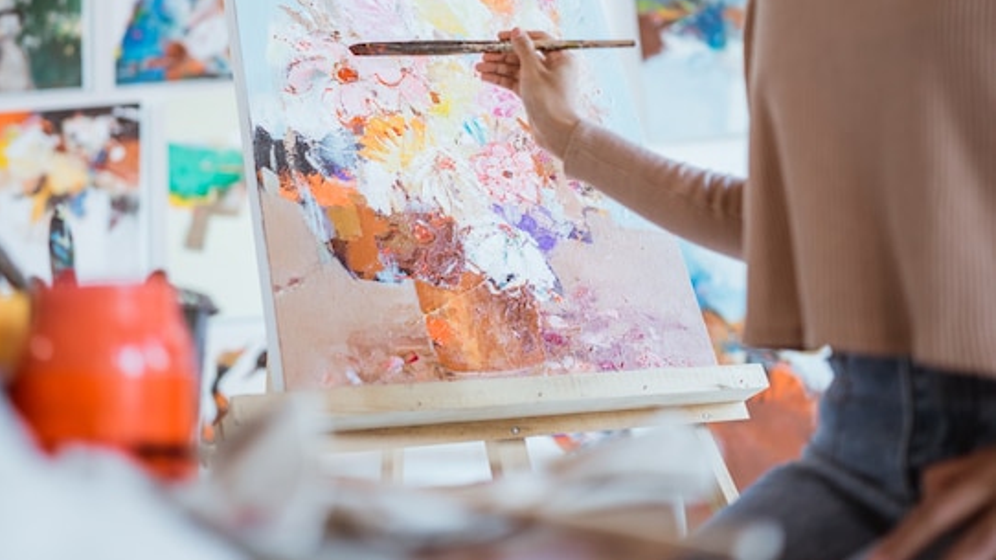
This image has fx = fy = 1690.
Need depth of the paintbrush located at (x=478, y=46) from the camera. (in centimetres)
Close to 169.9 centimetres.
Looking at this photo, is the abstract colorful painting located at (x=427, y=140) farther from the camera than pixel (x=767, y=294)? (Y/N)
Y
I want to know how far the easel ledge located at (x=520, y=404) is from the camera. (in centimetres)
That's 157.7 centimetres.
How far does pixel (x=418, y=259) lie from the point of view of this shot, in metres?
Around 1.679 metres.
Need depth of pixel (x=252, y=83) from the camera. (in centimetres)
Somewhere near 167.3 centimetres.
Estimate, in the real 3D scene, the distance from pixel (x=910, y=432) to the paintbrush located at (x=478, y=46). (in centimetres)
Estimated: 62.0 centimetres.
